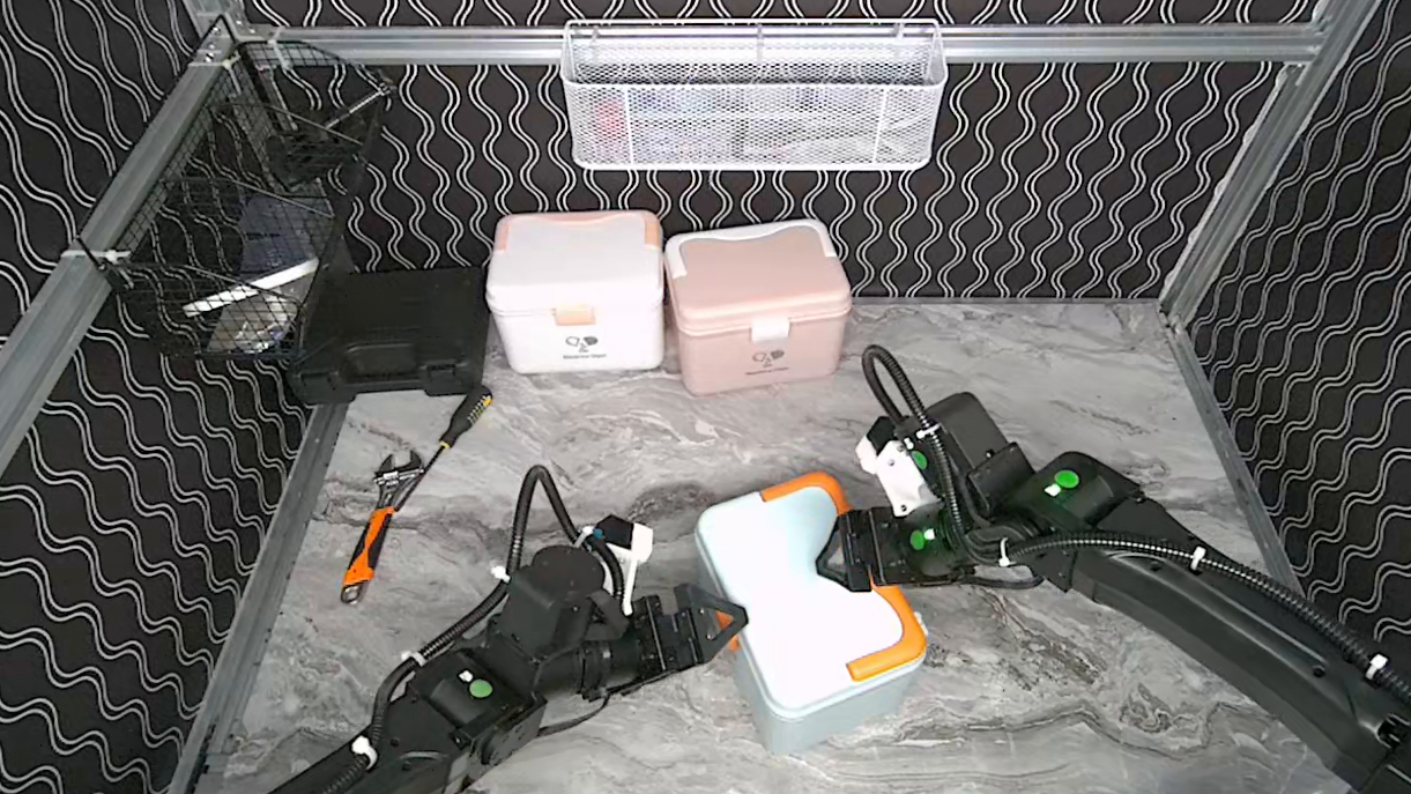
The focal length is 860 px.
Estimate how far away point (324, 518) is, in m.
1.015
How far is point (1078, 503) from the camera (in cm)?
56.1
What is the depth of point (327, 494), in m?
1.034
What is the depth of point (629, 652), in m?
0.705
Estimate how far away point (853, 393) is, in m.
1.134
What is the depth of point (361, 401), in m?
1.106
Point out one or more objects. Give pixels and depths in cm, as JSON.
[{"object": "black plastic tool case", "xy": [386, 327], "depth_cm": 119.7}]
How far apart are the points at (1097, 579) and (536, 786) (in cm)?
57.1
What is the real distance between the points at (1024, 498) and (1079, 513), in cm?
3.5
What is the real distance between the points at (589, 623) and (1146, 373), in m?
0.860
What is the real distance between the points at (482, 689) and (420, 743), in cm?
6.3
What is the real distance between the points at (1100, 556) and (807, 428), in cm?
57.9
